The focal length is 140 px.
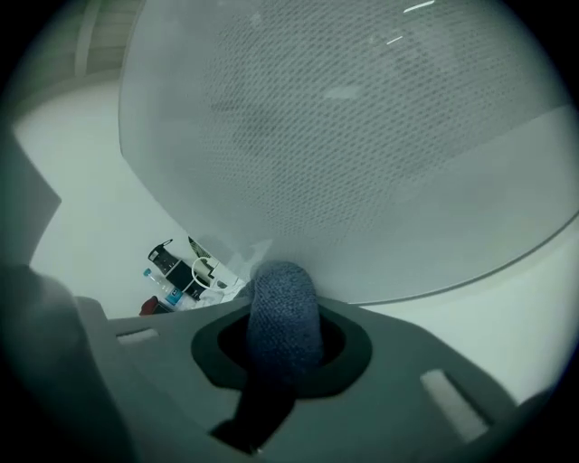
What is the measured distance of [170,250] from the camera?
0.468 metres

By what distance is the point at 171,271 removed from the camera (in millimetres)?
386

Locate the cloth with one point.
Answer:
(281, 307)

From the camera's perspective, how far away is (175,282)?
39.2cm

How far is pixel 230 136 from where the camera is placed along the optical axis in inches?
2.32

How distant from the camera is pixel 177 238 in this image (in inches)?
19.85
